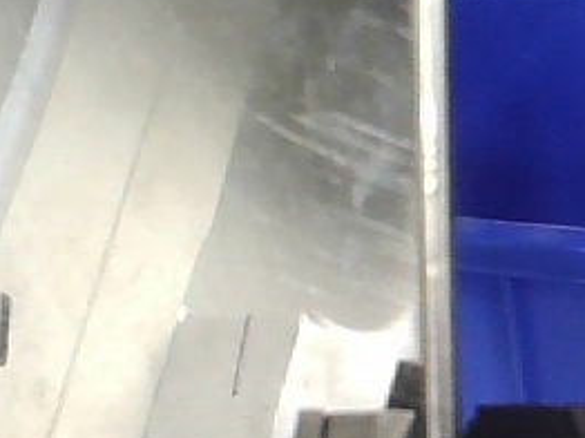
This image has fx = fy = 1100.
Q: Distance of the shiny tray located at 112,128 from the lens?
A) 0.222 m B) 0.402 m
A: A
Q: how far away is the spot at 7,405 from the camera in this shot
A) 0.359 m B) 0.225 m
A: B
Q: How far apart are the shiny tray located at 112,128 and the spot at 7,405 in real space, point to point?
A) 0.058 m B) 0.037 m
A: A
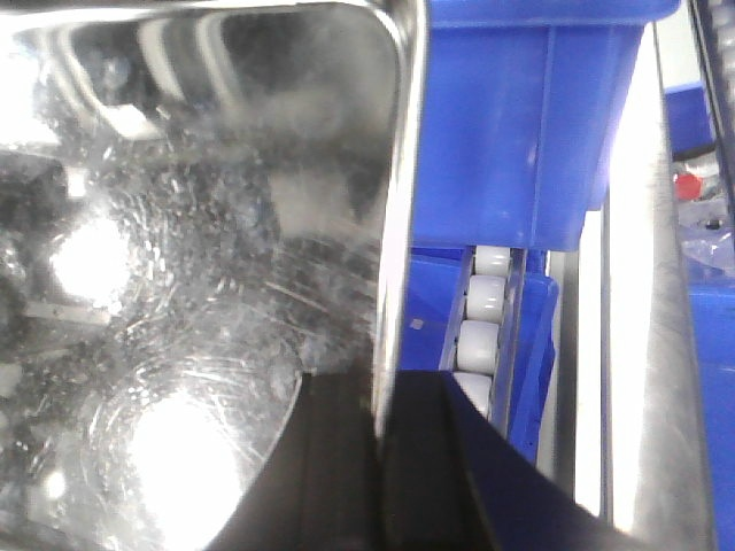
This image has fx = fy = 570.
Q: Distance of the silver tray located at 196,230 from the lens?
A) 0.175 m B) 0.092 m
A: A
Q: how far away is the steel rail located at 643,320 from the camera in this shot
A) 0.295 m B) 0.472 m C) 0.114 m D) 0.184 m
A: A
Q: How far apart are the silver tray located at 196,230 and the steel rail located at 643,320 in real space, point to point?
A) 0.233 m B) 0.588 m C) 0.370 m
A: A
